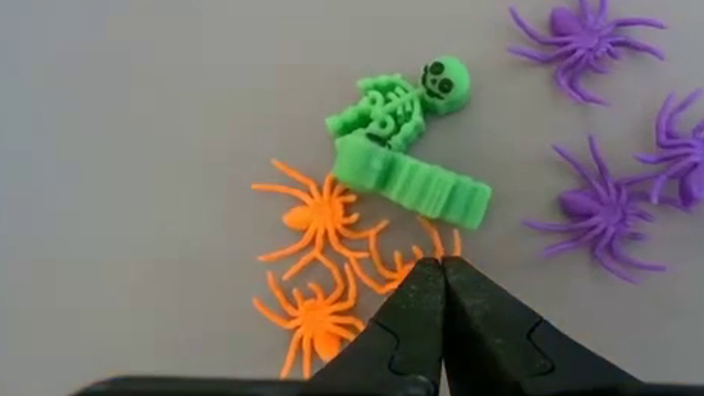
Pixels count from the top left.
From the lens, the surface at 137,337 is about 5 inches away.
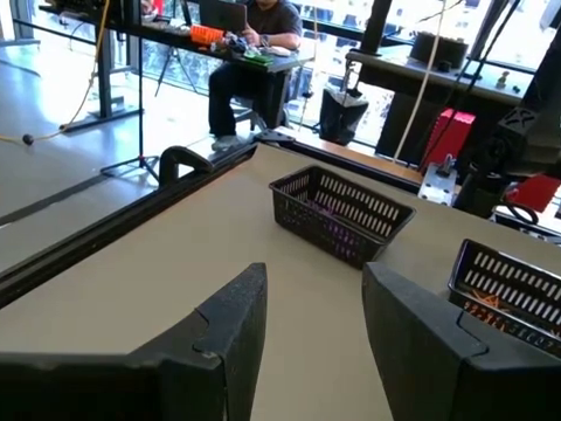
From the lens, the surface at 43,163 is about 83 inches away.
